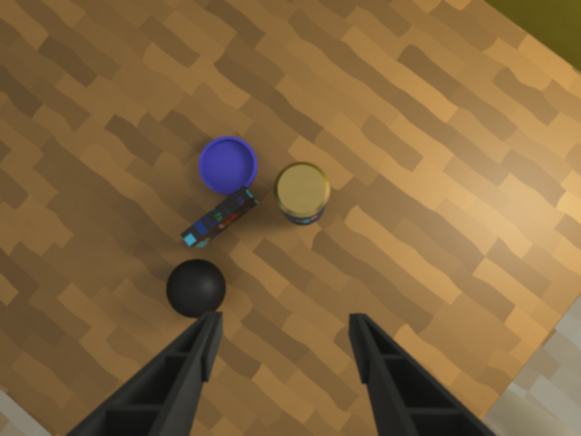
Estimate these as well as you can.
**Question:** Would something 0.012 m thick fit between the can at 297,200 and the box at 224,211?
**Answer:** Yes.

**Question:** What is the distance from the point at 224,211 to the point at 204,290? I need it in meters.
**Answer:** 0.087 m.

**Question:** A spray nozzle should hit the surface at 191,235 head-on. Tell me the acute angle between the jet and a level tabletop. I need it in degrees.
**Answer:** 89°.

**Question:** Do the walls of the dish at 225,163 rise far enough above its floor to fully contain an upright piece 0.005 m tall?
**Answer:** Yes.

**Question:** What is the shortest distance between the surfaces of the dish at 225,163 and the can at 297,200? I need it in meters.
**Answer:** 0.039 m.

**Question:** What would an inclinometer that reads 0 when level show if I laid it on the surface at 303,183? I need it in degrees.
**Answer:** 0°.

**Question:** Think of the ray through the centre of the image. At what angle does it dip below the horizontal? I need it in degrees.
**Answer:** 85°.

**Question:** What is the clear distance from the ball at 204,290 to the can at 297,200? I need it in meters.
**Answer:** 0.096 m.

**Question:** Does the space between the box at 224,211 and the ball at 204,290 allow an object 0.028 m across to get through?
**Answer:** No.

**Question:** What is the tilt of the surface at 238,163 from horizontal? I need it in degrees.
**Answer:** 0°.

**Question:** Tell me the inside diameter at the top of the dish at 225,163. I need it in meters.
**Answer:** 0.062 m.

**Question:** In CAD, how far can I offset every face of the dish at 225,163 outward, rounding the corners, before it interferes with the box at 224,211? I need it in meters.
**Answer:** 0.006 m.

